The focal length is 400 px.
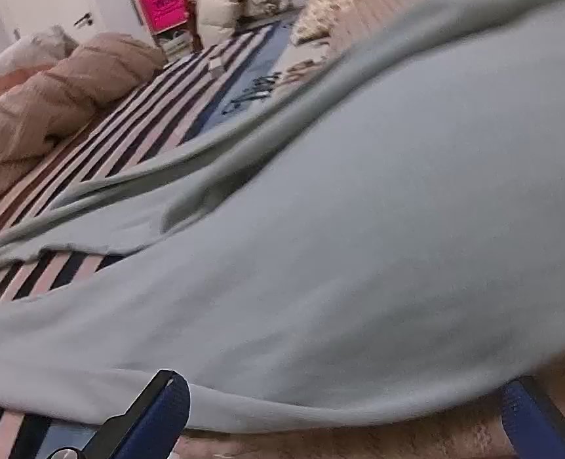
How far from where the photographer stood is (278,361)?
134mm

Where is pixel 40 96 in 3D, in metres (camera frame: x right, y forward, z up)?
(-0.578, 0.792, 0.319)

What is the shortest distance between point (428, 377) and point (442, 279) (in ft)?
0.097

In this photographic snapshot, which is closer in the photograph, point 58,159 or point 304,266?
point 304,266

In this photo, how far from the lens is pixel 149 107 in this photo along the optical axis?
0.818 m

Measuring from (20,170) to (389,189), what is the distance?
95.9 centimetres

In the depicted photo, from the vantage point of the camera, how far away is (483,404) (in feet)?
0.351

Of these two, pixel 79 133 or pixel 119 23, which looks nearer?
pixel 79 133

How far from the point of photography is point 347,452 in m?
0.124

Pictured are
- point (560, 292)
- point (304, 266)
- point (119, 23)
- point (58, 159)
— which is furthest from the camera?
point (119, 23)

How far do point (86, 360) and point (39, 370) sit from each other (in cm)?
5.2

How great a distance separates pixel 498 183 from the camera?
0.105 meters

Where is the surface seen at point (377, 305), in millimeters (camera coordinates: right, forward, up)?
(28, 116, -22)

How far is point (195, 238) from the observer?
225mm

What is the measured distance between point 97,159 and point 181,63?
0.630 m

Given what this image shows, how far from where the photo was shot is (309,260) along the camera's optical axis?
141 millimetres

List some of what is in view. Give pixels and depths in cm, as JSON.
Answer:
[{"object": "pants", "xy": [451, 212], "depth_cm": 11.1}]

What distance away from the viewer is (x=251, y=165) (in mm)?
253
